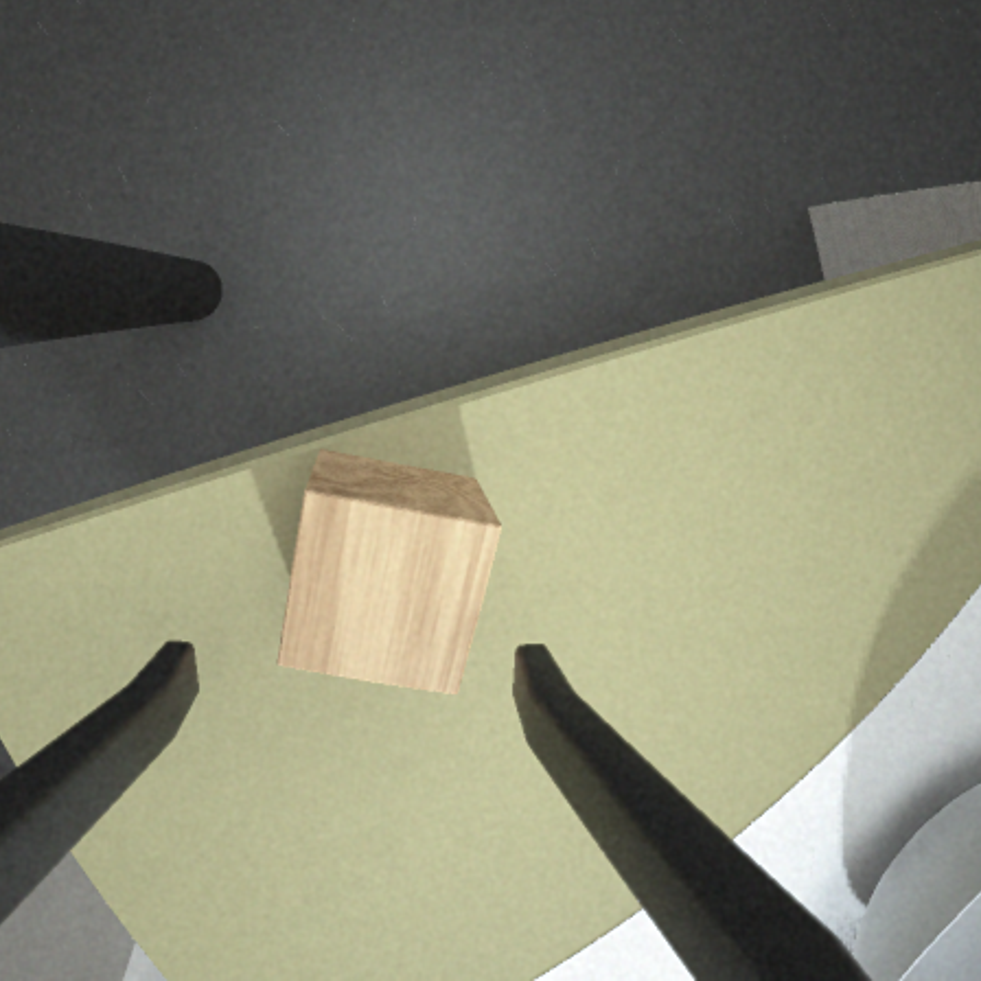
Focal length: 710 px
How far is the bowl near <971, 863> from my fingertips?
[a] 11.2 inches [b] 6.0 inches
[a] 11.2 inches
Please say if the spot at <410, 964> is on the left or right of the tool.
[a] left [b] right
[b] right
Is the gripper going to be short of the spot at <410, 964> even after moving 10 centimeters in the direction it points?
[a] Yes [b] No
[b] No
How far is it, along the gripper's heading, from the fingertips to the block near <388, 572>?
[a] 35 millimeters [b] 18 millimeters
[a] 35 millimeters
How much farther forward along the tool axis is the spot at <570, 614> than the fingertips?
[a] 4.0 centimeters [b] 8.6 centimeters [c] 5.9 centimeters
[b] 8.6 centimeters
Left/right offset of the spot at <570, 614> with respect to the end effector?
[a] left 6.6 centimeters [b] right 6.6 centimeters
[b] right 6.6 centimeters
